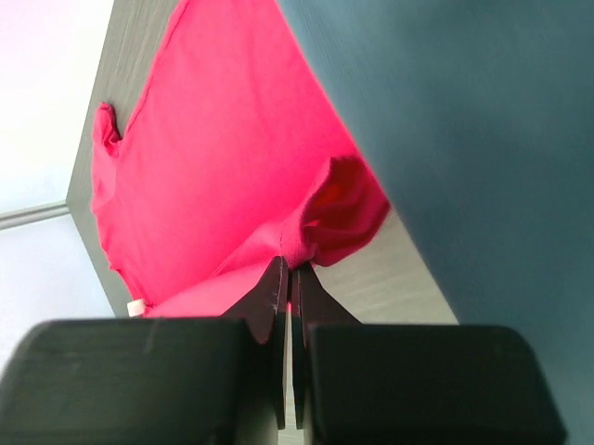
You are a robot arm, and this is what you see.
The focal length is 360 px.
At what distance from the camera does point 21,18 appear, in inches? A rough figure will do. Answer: Maybe 16 inches.
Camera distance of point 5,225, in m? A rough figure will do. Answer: I'd say 0.80 metres.
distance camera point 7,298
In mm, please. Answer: Somewhere near 775 millimetres.
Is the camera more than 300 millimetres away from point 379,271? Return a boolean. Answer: False
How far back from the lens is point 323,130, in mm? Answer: Roughly 265 millimetres.
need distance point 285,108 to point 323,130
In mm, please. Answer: approx 38 millimetres
